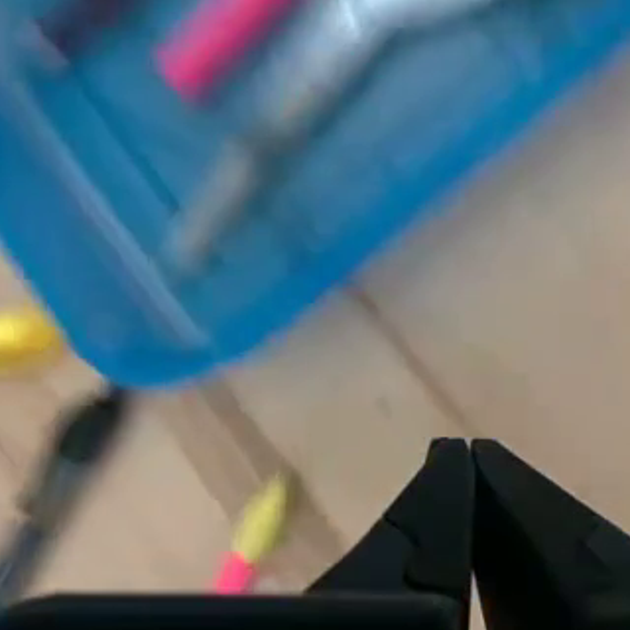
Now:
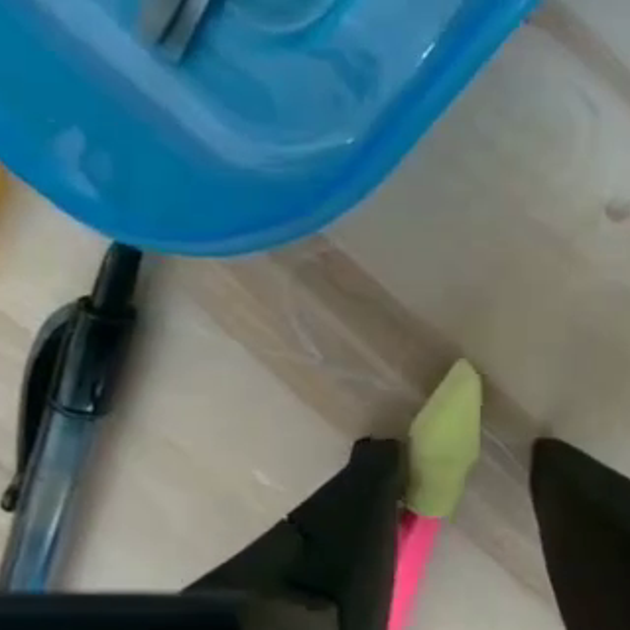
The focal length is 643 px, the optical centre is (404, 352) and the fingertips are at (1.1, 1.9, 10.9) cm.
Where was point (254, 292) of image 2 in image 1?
[189, 413]
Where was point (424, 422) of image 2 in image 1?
[252, 504]
